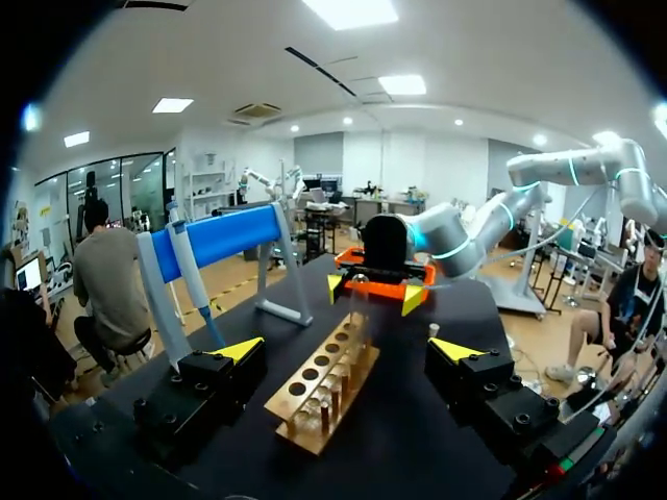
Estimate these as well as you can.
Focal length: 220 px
Operator: How much further from the camera does the surface at (248,155) appear to be than the surface at (214,194), in m? Tell me briefly.
Robot: The range offset of the surface at (248,155) beyond the surface at (214,194) is 0.75 meters.
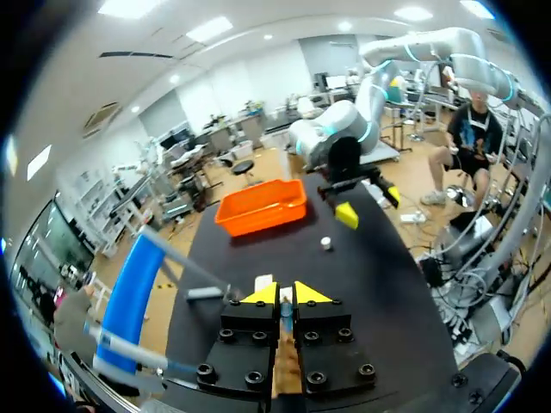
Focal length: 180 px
Operator: How much further from the camera does the surface at (201,123) appear to be than the surface at (329,216), in m? Tell me briefly.
Robot: The range offset of the surface at (201,123) beyond the surface at (329,216) is 3.94 meters.
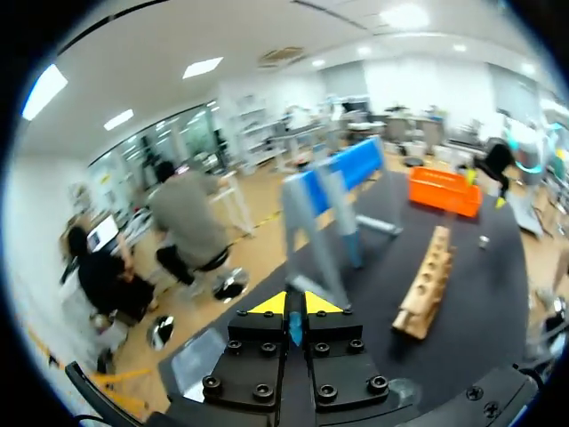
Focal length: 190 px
Operator: How much further from the camera does the surface at (437,135) appear to be than the surface at (290,289), in m? Tell me briefly.
Robot: The range offset of the surface at (437,135) beyond the surface at (290,289) is 2.14 meters.
